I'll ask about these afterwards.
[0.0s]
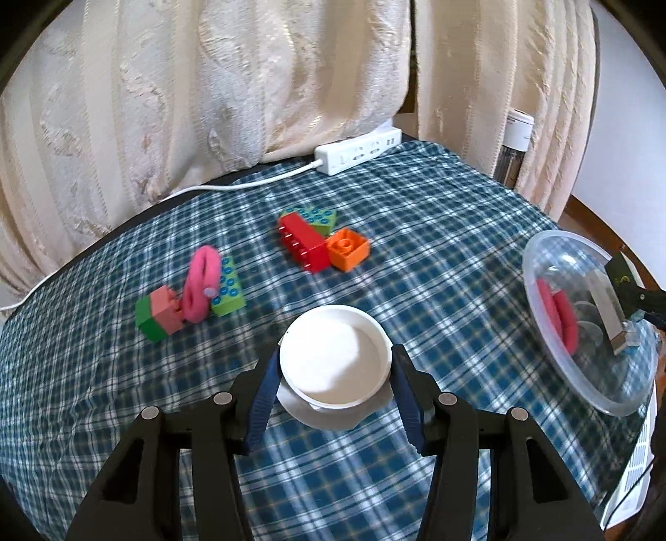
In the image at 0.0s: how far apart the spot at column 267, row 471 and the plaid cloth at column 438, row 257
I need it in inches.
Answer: 9.3 inches
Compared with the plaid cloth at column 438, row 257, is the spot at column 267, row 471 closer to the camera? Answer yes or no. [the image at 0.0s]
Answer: yes
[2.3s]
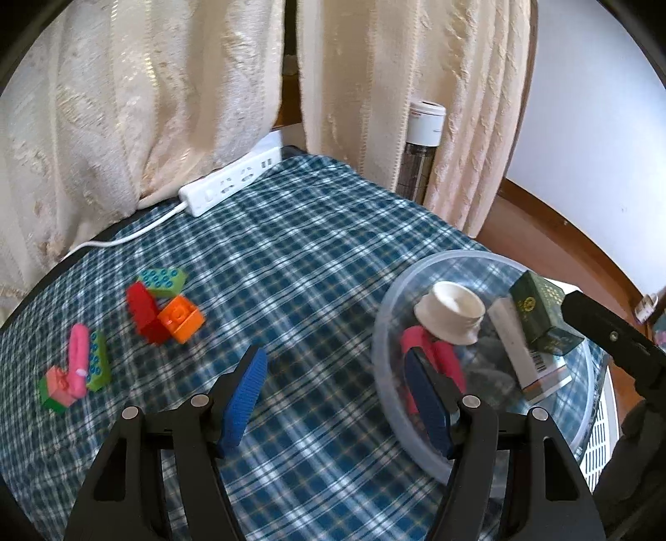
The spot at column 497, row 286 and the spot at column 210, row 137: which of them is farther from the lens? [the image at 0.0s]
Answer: the spot at column 210, row 137
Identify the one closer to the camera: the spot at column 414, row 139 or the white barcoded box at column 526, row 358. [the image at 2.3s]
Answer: the white barcoded box at column 526, row 358
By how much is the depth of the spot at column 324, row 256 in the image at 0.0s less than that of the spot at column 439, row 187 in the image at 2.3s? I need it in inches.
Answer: 22.2 inches
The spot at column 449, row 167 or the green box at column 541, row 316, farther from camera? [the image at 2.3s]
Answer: the spot at column 449, row 167
